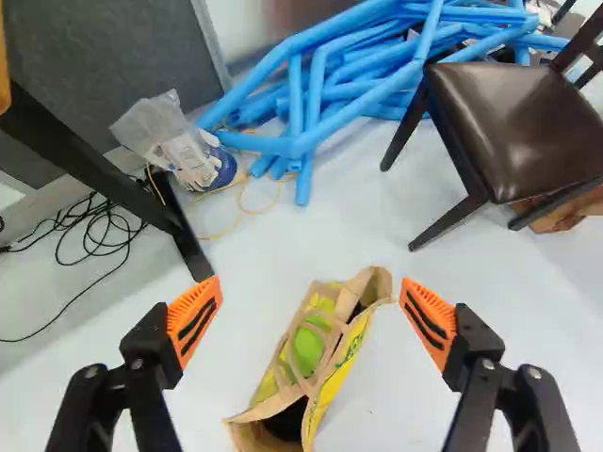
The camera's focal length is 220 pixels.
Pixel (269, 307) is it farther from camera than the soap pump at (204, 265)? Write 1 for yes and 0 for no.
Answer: I don't see the soap pump anywhere in the frame.
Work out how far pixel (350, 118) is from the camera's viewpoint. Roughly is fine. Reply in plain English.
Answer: Measured from the camera, pixel (350, 118) is 850 millimetres away.
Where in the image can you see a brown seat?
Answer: (513, 117)
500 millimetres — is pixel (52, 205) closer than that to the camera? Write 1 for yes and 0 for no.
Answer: 0
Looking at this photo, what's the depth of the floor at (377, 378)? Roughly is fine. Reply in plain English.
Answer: From the viewpoint of this photo, the floor at (377, 378) is 721 millimetres away.
